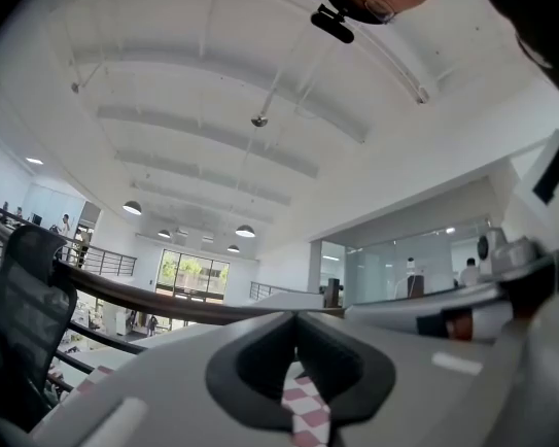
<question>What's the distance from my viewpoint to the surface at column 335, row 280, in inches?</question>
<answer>92.6 inches</answer>
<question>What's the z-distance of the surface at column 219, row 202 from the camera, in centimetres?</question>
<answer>468.8 centimetres</answer>
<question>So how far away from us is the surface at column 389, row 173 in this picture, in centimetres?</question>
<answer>174.0 centimetres</answer>
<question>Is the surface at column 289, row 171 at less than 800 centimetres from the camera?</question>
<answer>Yes</answer>
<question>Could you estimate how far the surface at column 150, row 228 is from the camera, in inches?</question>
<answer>186.9 inches</answer>
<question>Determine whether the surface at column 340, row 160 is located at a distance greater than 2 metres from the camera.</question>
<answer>Yes</answer>
